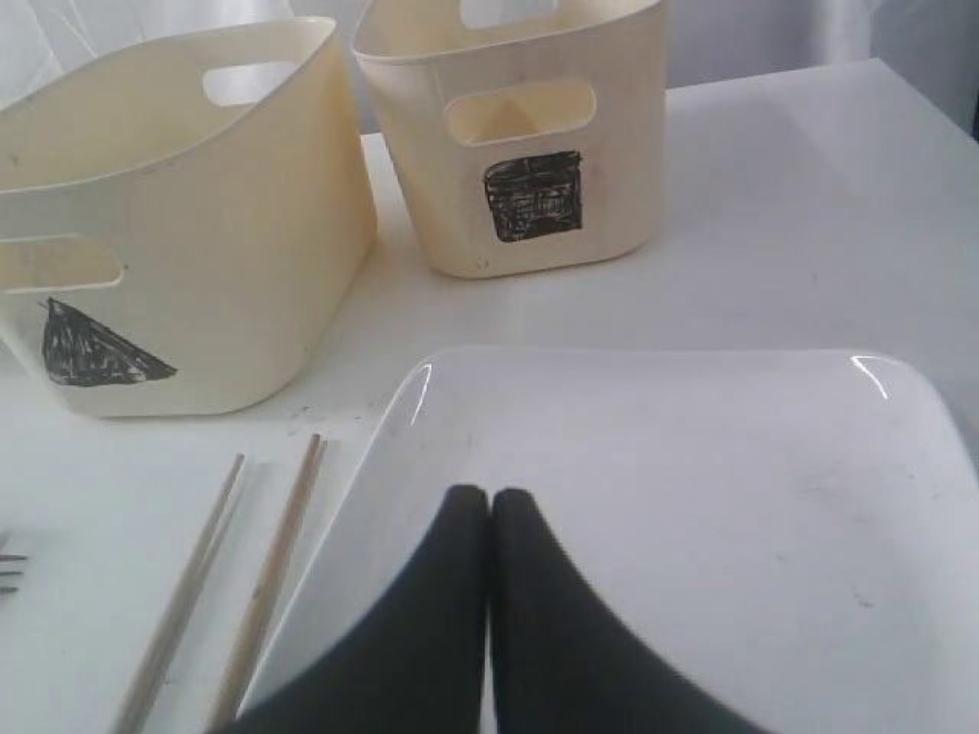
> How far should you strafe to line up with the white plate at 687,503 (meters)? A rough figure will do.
Right 0.08 meters.
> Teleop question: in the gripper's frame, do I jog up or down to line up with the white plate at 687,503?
Down.
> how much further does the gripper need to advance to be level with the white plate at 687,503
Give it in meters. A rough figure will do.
0.16 meters.
